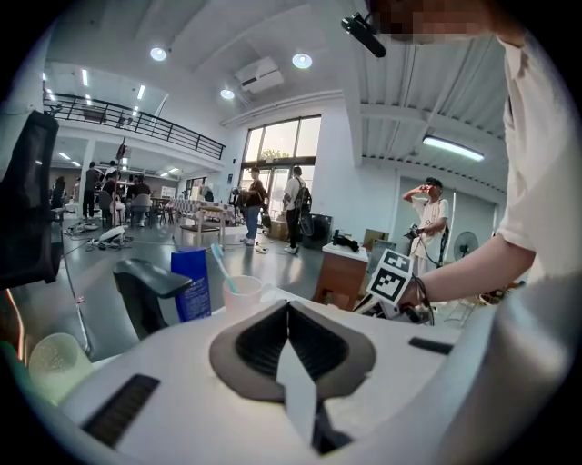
Operator: How far would I have to move to get from the point at (263, 298) to the point at (302, 293) in a straight line?
(1) 3.69m (2) 1.95m (3) 6.99m (4) 1.03m
Robot: 4
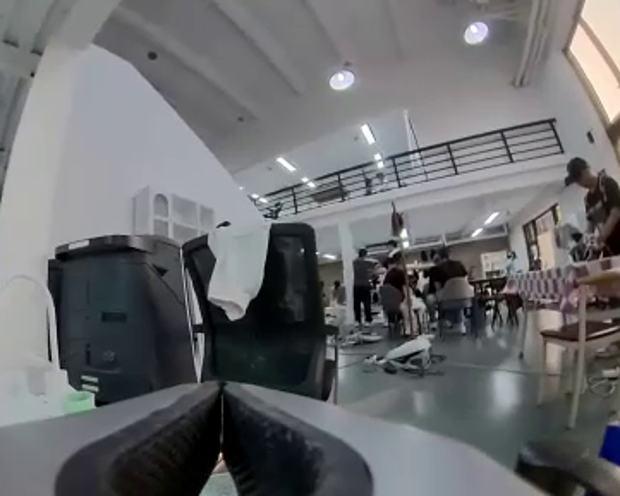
Operator: How far would I have to move to get from the point at (267, 90) to the point at (462, 294) in a straight line?
(1) 5.97m (2) 3.75m
Robot: 1
